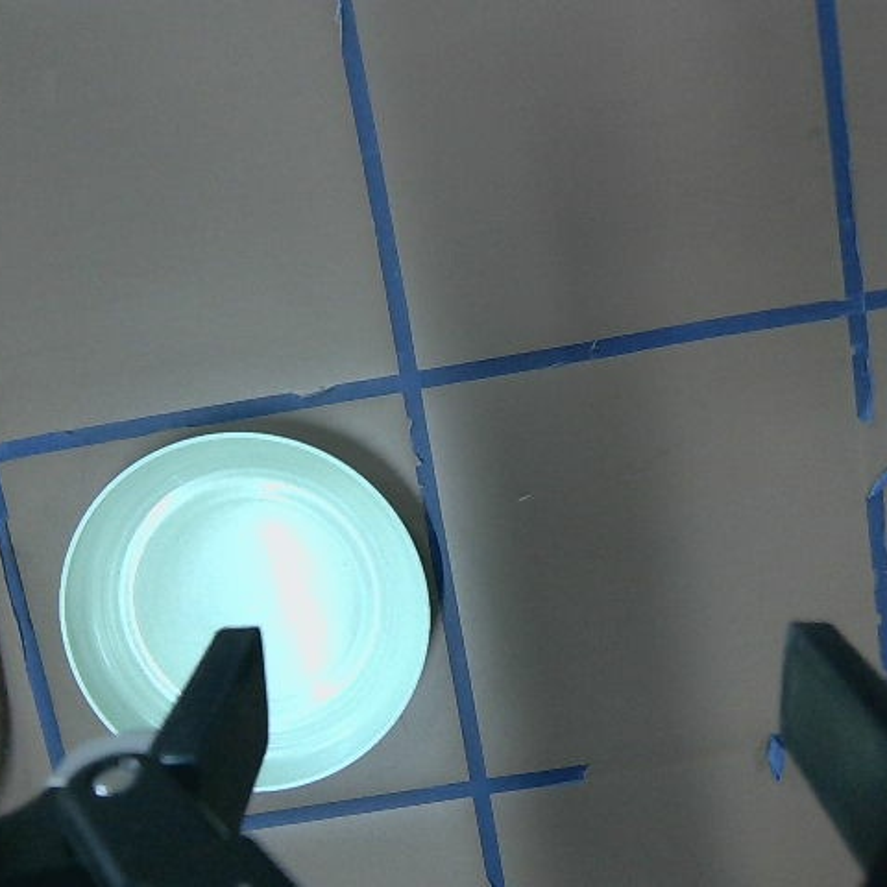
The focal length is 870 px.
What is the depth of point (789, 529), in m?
0.474
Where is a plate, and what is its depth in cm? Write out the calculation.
Position in the image: (244, 607)
Edge pixels: (74, 530), (419, 676)
Size in pixels = sqrt((419 - 74)^2 + (676 - 530)^2) = 375 px
Actual size: about 19.8 cm
Depth = focal length * actual size / size in pixels = 870 * 19.8 / 375 = 45.9 cm
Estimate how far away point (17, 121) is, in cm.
44.5
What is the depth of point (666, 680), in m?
0.489
